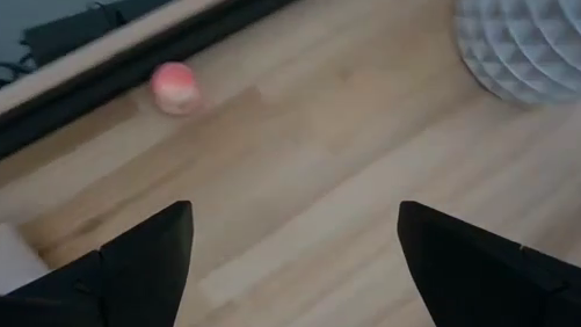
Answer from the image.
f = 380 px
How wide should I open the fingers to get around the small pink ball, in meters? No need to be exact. 0.03m
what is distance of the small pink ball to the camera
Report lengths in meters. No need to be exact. 0.23m
